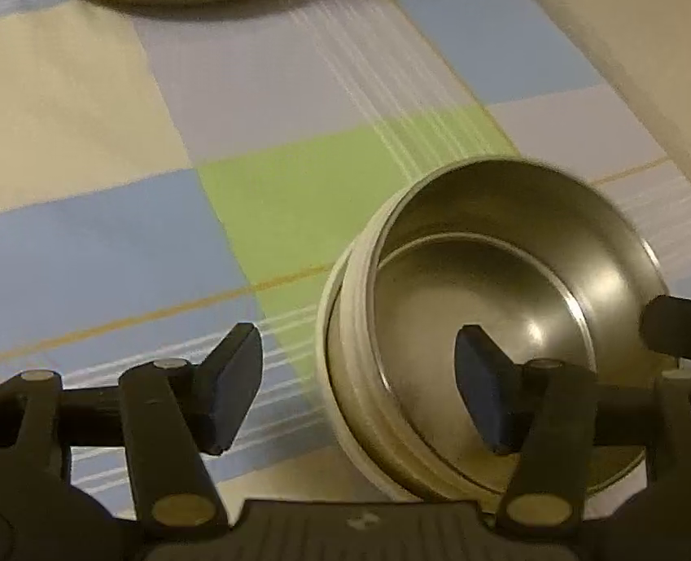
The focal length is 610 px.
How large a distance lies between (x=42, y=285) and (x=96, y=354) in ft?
0.137

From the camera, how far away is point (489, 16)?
0.396m

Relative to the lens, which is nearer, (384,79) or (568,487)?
(568,487)

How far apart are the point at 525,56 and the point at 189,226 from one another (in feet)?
0.846

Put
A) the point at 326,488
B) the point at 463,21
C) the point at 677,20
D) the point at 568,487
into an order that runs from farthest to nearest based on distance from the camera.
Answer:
the point at 463,21 > the point at 677,20 > the point at 326,488 > the point at 568,487

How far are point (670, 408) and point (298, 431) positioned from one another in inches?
7.09

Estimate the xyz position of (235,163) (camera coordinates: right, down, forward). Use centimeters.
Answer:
(-5.5, -5.8, 29.8)

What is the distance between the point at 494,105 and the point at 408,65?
58mm

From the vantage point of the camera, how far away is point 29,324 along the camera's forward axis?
0.239 metres

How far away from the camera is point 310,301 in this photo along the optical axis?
0.272 m

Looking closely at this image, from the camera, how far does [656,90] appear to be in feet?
1.216

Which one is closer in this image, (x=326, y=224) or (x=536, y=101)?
(x=326, y=224)

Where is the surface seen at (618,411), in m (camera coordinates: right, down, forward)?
(0.045, 0.023, 0.093)

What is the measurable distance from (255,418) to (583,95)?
301 millimetres

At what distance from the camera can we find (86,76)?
30.2 centimetres

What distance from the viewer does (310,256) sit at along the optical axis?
283mm

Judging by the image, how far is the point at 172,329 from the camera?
9.96 inches

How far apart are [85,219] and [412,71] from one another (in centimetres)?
21.1

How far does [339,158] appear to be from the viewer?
0.312 m

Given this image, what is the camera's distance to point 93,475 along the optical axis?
8.40 inches

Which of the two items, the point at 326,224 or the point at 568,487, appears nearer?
the point at 568,487

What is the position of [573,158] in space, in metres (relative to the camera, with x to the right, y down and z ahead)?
(0.139, -0.072, 0.348)

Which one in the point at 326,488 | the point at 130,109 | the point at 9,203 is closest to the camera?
the point at 326,488
